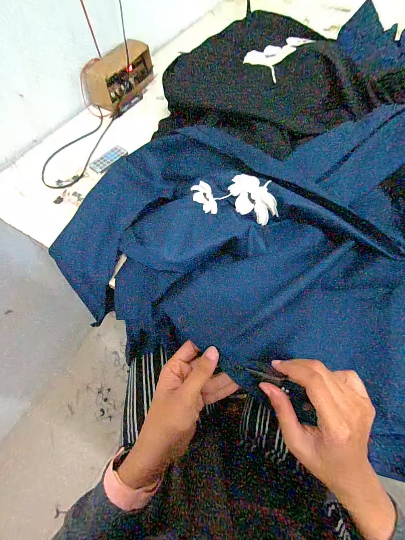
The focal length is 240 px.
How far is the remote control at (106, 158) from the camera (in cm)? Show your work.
Edges: (92, 170), (123, 148)
Physical span parallel to the image plane: about 8.4 cm
Span in the image = sqrt((123 - 92)^2 + (170 - 148)^2) = 38 px
Distance = focal length * physical span / span in the image = 240 * 8.4 / 38 = 53.1 cm
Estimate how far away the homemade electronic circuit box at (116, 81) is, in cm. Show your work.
Edges: (84, 98), (151, 61)
Physical span parallel to the image plane: about 19.7 cm
Span in the image = sqrt((151 - 84)^2 + (98 - 61)^2) = 77 px
Distance = focal length * physical span / span in the image = 240 * 19.7 / 77 = 61.4 cm
